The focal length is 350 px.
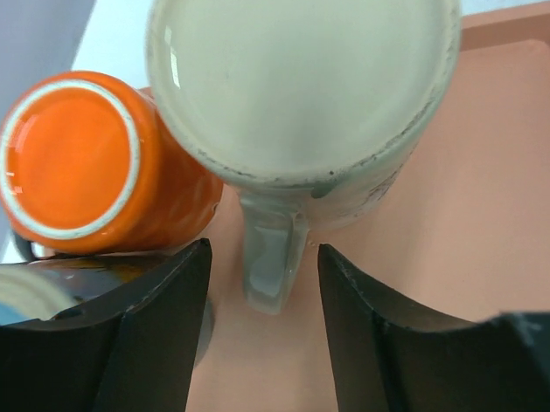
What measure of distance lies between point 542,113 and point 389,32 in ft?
0.590

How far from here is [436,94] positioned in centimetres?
7.3

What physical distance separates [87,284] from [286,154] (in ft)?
0.307

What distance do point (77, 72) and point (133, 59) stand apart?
123 mm

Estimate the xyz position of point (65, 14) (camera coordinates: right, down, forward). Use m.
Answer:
(-0.171, -0.156, 0.278)

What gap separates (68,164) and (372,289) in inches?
5.17

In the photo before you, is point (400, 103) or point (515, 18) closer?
point (400, 103)

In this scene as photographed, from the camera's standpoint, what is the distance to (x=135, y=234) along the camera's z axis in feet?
0.487

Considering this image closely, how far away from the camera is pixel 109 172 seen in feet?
0.465

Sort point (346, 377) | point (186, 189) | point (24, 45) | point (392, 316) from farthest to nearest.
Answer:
1. point (24, 45)
2. point (186, 189)
3. point (346, 377)
4. point (392, 316)

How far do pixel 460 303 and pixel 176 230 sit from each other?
0.545ft

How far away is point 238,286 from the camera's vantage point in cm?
21.6

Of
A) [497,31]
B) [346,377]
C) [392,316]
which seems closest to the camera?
[392,316]

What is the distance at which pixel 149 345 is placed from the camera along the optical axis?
8.3 cm

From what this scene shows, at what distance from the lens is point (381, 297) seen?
3.38 inches

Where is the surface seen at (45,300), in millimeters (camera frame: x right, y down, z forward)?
(-73, 30, 108)

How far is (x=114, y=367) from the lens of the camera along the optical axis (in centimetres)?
6.5

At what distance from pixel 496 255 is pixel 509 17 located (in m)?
0.130

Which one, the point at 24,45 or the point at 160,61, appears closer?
the point at 160,61

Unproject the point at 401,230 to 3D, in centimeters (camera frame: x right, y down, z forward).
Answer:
(7.6, 1.4, 20.5)

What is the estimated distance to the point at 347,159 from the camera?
0.245 feet

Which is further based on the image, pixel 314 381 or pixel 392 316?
pixel 314 381

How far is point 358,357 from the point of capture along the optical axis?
7.9 centimetres
